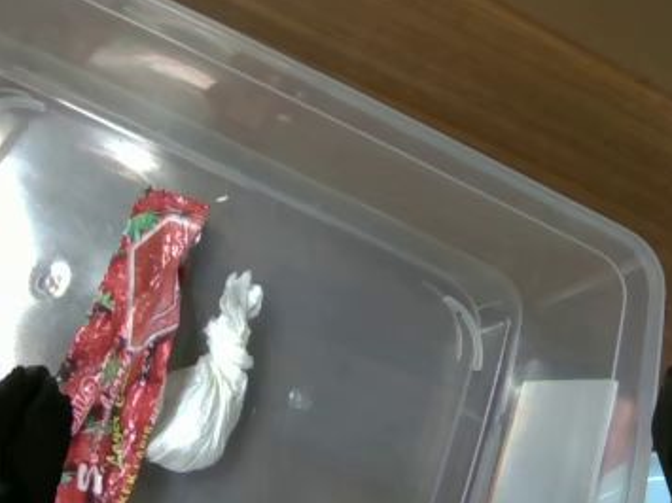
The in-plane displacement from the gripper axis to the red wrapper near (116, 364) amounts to 97 mm to the left and 98 mm down.
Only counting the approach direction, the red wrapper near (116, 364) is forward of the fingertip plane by 114 mm.
